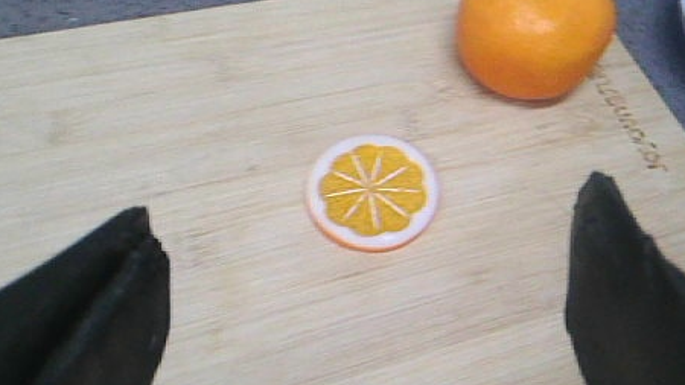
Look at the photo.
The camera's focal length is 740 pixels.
Prompt: Let's figure out how wide the orange slice @ 373,186 is. In m, please. Tell me briefly.
Response: To fit around the orange slice @ 373,186, the fingers should spread 0.056 m.

Prompt: What's the z-distance of the orange slice @ 373,186 from the camera? In m, please. Tell me briefly.
Response: From the lens, the orange slice @ 373,186 is about 0.320 m away.

